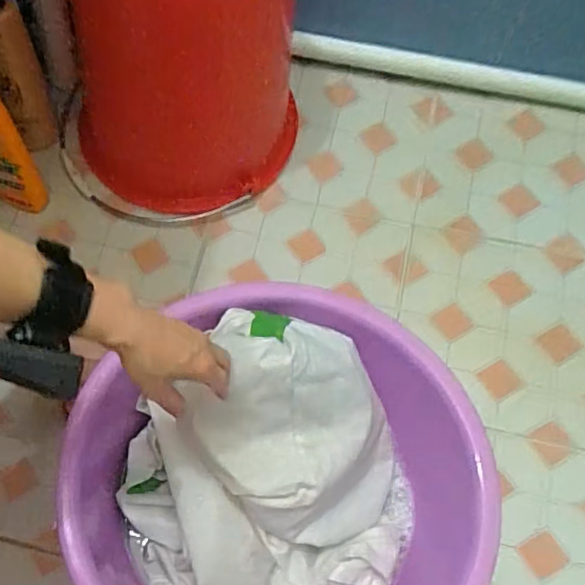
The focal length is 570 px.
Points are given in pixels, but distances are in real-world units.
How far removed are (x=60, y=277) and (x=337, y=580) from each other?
1.482 ft

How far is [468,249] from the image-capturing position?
97.4 centimetres

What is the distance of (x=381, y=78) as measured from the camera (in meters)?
1.112

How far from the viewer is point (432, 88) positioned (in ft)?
3.656

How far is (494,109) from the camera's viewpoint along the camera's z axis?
1.110 metres

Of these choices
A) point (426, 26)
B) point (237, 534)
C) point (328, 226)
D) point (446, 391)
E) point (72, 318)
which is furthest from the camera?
point (426, 26)

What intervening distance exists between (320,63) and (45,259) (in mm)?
848

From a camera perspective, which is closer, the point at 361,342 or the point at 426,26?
the point at 361,342

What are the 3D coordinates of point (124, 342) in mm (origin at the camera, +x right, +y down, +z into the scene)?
(-125, 37, 408)

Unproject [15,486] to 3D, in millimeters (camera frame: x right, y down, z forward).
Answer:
(-369, 257, 678)

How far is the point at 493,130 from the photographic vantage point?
1.091m

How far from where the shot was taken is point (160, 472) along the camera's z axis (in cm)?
65.6

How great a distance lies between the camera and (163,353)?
43.1 centimetres

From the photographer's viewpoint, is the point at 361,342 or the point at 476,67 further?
the point at 476,67

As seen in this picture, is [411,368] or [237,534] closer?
[237,534]

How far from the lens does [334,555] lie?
639 millimetres

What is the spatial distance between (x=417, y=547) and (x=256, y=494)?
0.729ft

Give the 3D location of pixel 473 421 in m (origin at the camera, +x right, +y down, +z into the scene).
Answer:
(0.197, 0.149, 0.661)

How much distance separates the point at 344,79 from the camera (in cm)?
110.2

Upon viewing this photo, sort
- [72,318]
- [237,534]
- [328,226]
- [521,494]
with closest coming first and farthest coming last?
[72,318], [237,534], [521,494], [328,226]

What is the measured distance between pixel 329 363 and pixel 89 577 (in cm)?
34.3

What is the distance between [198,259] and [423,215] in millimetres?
370

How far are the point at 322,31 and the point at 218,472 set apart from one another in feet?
2.733
